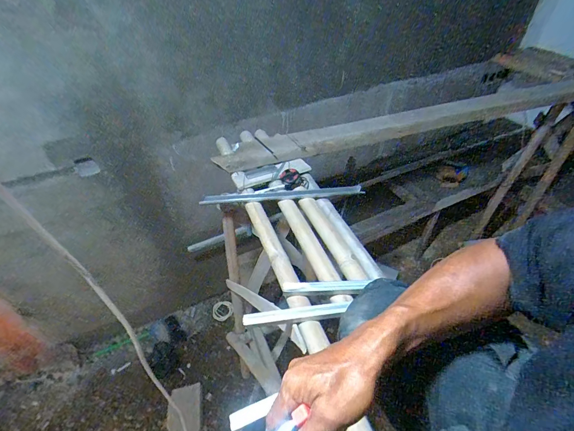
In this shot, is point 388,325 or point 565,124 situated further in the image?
point 565,124

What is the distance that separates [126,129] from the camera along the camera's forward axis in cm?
157.0

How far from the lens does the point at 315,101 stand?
1.577 metres

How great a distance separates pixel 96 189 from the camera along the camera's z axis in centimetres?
170.9

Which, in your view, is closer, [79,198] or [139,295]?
[79,198]

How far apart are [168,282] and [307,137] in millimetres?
1654

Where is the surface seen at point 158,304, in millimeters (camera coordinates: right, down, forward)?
(-982, 681, 2315)

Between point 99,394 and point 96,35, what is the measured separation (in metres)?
2.142

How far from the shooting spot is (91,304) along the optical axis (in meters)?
2.150

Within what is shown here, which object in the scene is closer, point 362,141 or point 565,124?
point 362,141

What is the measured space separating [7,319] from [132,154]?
4.494 ft

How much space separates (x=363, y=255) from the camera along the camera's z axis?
882 mm

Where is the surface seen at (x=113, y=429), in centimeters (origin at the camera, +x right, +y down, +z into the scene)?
(-108.7, 133.8, 189.1)

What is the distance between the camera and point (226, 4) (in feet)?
3.688

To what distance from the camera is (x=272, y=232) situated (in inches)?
37.38

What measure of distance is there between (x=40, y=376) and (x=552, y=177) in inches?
147.57

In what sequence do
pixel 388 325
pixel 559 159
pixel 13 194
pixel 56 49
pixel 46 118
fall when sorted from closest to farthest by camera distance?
pixel 388 325
pixel 56 49
pixel 46 118
pixel 13 194
pixel 559 159

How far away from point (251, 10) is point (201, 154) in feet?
2.921

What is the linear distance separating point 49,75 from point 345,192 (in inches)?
52.70

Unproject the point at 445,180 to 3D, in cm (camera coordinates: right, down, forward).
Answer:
(110.1, -24.1, 210.5)

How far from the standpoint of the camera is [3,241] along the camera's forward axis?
65.74 inches

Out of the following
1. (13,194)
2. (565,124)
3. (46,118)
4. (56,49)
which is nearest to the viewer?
(56,49)

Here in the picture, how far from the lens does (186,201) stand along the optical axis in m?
1.953
